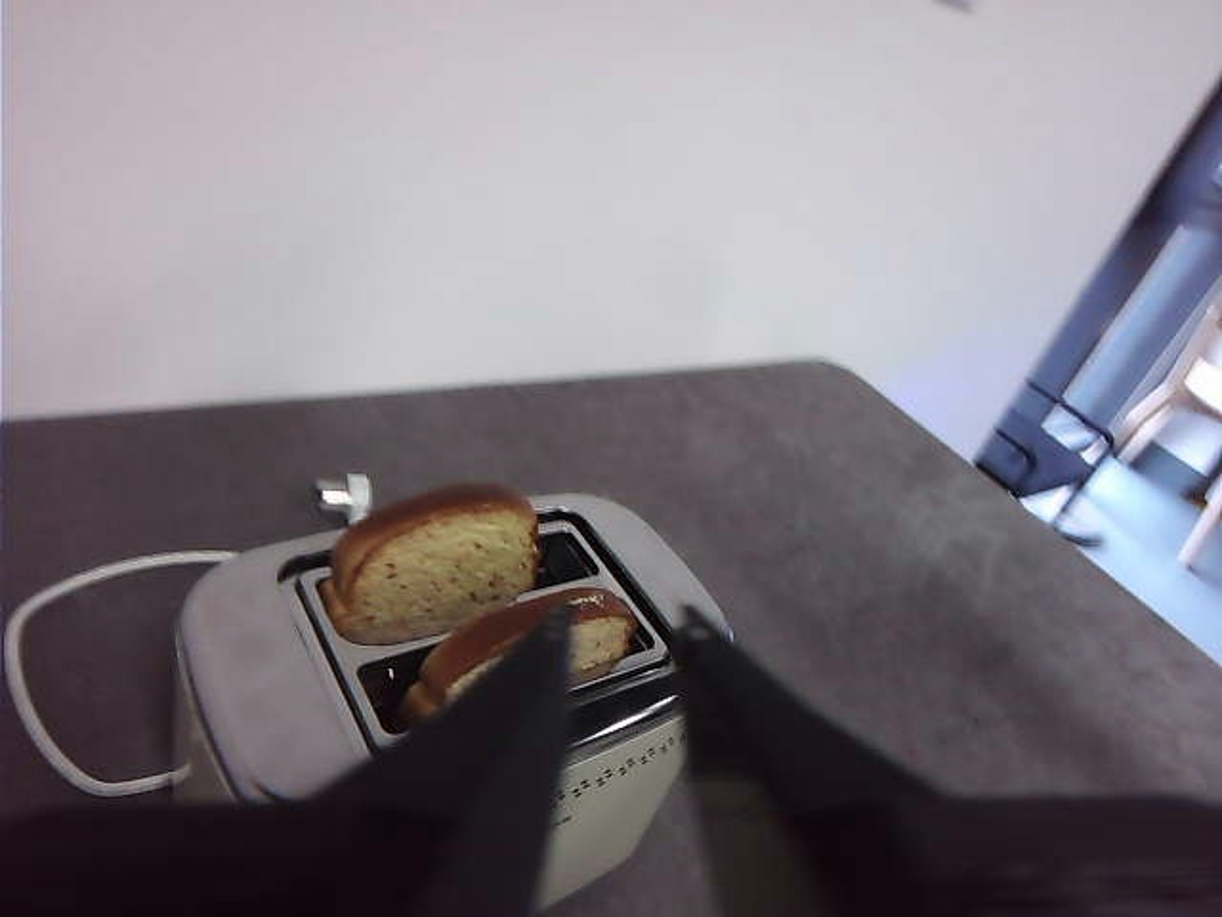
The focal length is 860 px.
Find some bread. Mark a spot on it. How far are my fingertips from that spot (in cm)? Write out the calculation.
Where the fingertips would meet: pixel (624, 634), depth ≈ 13.3 cm
Bread: pixel (440, 558), depth ≈ 40.6 cm
Forward = object depth - fingertip depth = 40.6 - 13.3 = 27.3 cm
Right of the fingertips ≈ -8.7 cm
Down from the fingertips ≈ 2.0 cm
Total distance = sqrt(forward^2 + right^2 + down^2) = sqrt(27.3^2 + (-8.7)^2 + 2.0^2) = 28.7 cm
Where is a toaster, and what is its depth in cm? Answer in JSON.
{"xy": [287, 705], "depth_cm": 34.9}
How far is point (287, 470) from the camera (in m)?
0.732
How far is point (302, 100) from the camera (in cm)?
65.7
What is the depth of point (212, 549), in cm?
64.1
